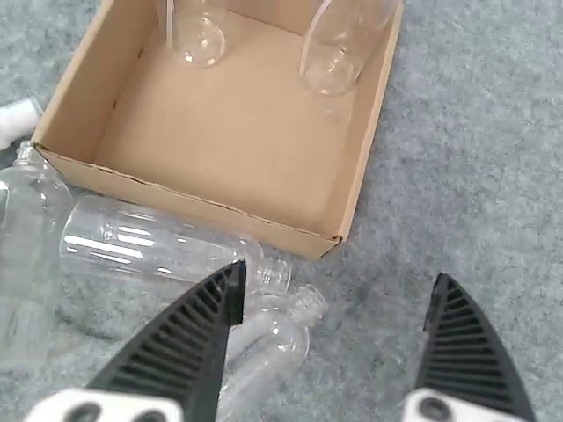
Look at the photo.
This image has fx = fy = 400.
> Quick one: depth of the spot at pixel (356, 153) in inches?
8.6 inches
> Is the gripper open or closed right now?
Open
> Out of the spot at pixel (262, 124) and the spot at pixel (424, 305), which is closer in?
The spot at pixel (424, 305)
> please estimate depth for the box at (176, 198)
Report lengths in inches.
7.9 inches
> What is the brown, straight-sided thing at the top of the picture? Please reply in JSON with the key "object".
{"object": "cardboard box"}
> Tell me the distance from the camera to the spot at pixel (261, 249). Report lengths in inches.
9.2 inches
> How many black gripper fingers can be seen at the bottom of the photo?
Two
